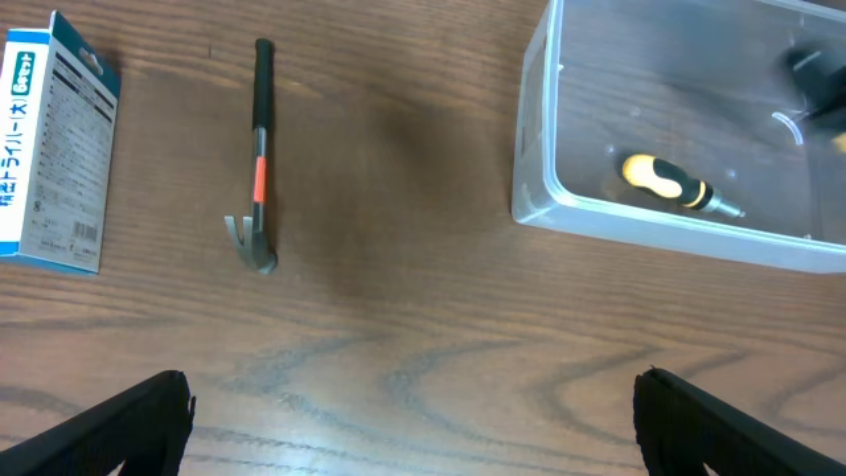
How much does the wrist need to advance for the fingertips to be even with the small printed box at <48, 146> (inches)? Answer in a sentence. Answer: The forward distance from the fingertips along the gripper's axis to the small printed box at <48, 146> is 6.7 inches.
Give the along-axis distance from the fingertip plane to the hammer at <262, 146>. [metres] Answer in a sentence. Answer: The axial distance from the jaws to the hammer at <262, 146> is 0.242 metres.
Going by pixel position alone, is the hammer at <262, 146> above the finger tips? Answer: Yes.
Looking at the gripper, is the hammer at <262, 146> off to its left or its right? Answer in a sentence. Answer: Relative to my fingers, the hammer at <262, 146> is on my left.
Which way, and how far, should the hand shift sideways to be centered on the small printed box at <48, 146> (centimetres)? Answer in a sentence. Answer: Centering the tool tip on the small printed box at <48, 146> calls for a sideways translation of 21.7 centimetres to the left.
